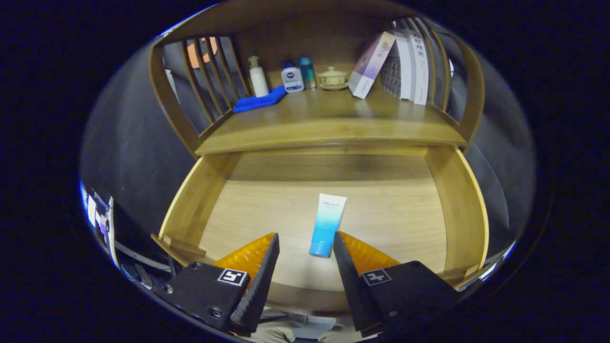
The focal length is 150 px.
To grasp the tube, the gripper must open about 37mm.
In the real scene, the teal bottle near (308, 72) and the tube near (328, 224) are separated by 463mm, point to point.
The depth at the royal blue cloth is 355mm.
